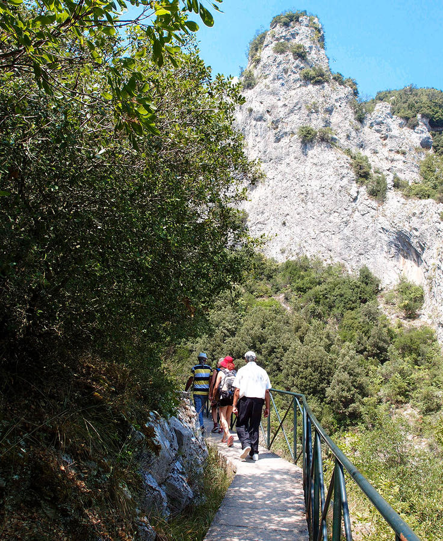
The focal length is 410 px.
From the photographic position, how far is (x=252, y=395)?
5.73 metres

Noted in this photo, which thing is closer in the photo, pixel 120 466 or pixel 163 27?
pixel 163 27

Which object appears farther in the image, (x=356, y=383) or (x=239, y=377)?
(x=356, y=383)

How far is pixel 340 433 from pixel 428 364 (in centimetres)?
797

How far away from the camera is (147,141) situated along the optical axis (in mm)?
4500

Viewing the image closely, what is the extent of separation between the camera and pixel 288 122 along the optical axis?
153ft

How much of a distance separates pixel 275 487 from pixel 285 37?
58.4m

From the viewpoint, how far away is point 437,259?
2889 centimetres

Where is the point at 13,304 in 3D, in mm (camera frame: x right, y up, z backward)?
(-1734, -281, -3387)

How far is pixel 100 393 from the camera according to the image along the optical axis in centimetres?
379

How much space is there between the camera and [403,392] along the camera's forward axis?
769 inches

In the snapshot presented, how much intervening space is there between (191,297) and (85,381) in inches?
68.5

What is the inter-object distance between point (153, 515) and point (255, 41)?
6265 cm

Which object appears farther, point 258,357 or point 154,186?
point 258,357

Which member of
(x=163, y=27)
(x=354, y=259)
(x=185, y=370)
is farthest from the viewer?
(x=354, y=259)

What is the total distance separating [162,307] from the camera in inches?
190

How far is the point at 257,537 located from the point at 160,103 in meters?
4.84

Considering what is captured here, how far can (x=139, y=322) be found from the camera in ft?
14.2

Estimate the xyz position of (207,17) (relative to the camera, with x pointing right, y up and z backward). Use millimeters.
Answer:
(-76, 1365, -2188)

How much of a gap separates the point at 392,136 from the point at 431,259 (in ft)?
66.4

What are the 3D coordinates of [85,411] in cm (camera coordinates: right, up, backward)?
(-119, -122, -353)

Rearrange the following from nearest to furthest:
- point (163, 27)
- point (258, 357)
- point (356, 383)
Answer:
point (163, 27) → point (356, 383) → point (258, 357)

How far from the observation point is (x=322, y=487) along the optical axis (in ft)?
9.27
